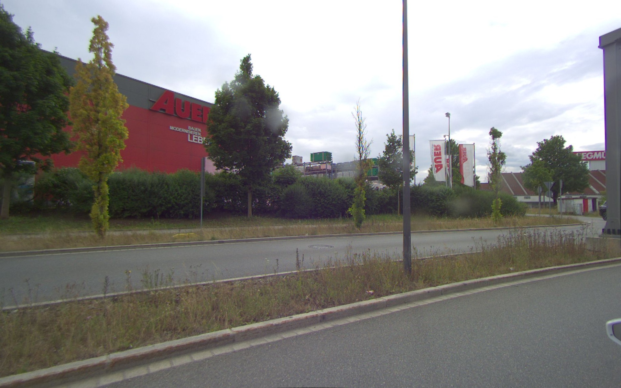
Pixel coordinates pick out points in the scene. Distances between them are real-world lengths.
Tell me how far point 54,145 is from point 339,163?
31.1 meters

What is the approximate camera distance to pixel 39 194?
680 inches

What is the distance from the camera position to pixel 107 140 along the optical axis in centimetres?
947

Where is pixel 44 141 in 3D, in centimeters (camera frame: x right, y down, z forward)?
(-1160, -229, 1377)

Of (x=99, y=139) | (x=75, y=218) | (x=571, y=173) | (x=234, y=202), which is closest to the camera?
(x=99, y=139)

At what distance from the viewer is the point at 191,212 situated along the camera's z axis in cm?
1851

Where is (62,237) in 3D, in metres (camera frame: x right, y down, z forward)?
(-7.15, 1.12, 9.09)

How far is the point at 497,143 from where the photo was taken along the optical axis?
19.2m

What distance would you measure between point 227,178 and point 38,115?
32.9 ft

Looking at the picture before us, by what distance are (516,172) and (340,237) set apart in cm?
5653

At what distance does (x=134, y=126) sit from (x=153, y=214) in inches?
557

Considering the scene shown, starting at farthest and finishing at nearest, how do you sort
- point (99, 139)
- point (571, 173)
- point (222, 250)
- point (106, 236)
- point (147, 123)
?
point (571, 173) → point (147, 123) → point (99, 139) → point (106, 236) → point (222, 250)

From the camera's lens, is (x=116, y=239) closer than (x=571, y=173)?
Yes

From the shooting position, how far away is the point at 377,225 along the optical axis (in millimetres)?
13794

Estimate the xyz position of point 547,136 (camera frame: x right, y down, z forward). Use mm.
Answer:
(39520, -9720, 53705)

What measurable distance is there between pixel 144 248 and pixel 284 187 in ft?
43.1

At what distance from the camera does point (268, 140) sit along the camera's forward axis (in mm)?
19373

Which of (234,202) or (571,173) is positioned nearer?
(234,202)

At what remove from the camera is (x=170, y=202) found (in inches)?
692

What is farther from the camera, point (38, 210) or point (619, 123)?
point (38, 210)

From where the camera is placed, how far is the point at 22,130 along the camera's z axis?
1262 centimetres

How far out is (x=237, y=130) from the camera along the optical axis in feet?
59.0

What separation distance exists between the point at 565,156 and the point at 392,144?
41.7 m
